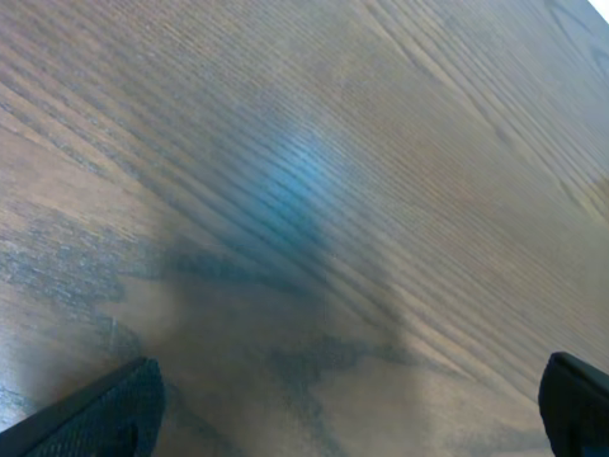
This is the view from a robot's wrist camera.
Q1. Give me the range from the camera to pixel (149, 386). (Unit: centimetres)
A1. The depth is 9.4 centimetres.

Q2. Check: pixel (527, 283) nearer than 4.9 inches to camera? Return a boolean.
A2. False

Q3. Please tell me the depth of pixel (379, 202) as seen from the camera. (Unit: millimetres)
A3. 222 millimetres.

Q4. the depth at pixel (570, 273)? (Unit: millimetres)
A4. Roughly 286 millimetres from the viewpoint.

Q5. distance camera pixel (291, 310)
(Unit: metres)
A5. About 0.180 metres.

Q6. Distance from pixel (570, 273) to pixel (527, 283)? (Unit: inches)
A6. They're about 2.2 inches apart.

